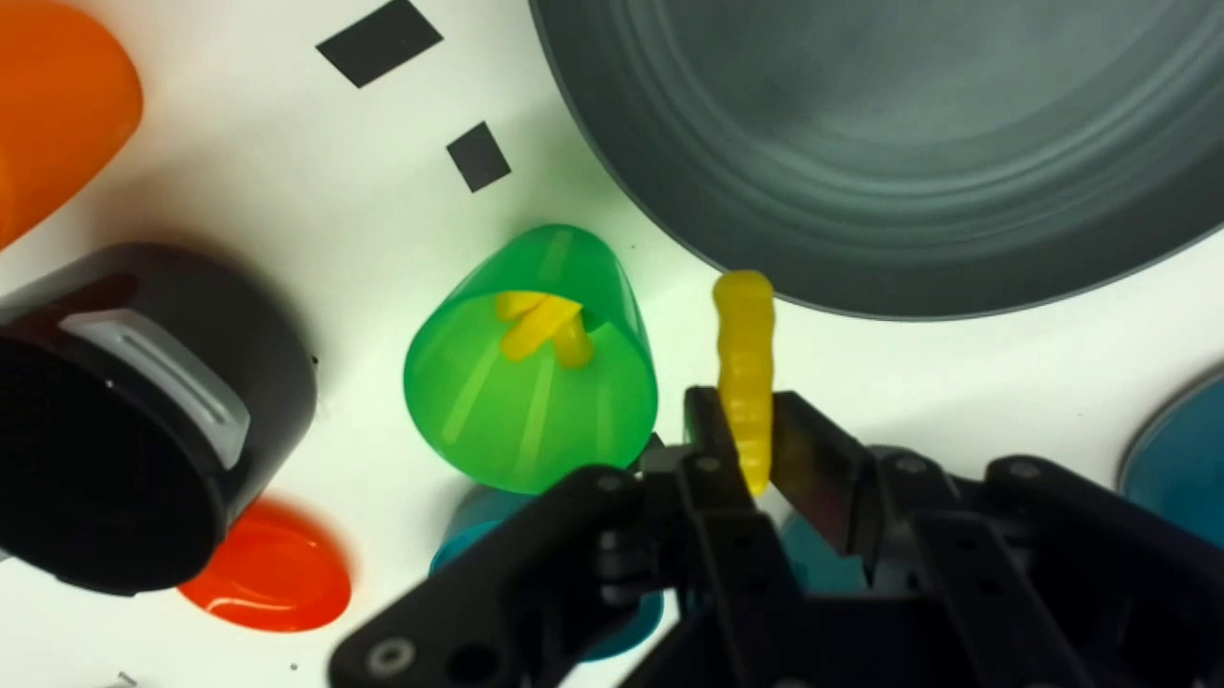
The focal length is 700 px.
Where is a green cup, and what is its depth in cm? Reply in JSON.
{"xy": [529, 419], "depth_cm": 25.7}
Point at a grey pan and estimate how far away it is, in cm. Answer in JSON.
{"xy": [937, 156], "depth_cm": 24.2}
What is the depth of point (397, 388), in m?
0.32
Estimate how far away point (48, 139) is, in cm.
20.1
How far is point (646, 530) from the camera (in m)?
0.12
